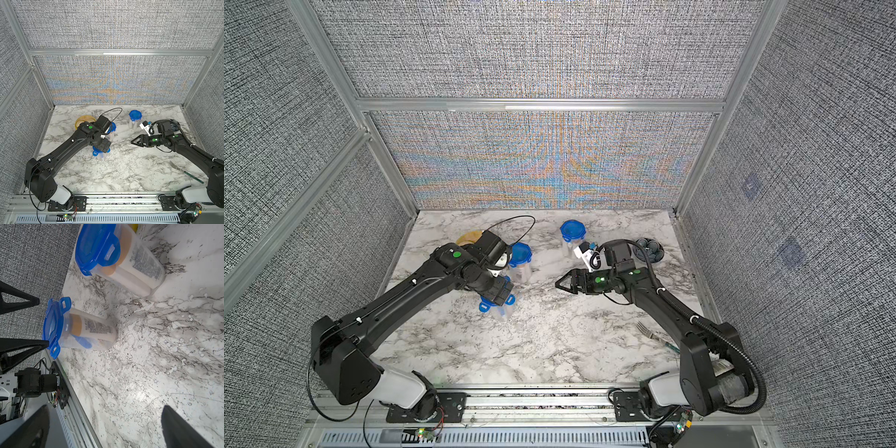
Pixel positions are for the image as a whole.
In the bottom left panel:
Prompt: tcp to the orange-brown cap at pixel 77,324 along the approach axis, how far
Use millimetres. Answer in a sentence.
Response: In the gripper's forward direction, the gap from the tips to the orange-brown cap at pixel 77,324 measures 159 millimeters.

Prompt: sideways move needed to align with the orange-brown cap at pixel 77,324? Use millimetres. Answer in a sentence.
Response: In the left-right direction, the orange-brown cap at pixel 77,324 is displaced from the claw by 54 millimeters left.

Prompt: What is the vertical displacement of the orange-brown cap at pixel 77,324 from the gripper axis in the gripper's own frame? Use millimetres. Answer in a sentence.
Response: In the wrist view, the vertical jog that puts the tool tip in line with the orange-brown cap at pixel 77,324 is 4 millimeters up.

